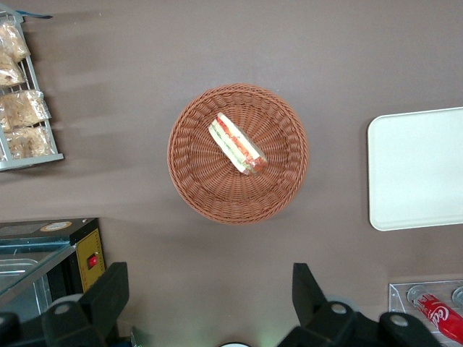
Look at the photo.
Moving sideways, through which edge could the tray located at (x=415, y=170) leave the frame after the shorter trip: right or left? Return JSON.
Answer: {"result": "right"}
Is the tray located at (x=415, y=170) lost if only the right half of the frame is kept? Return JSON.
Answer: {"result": "no"}
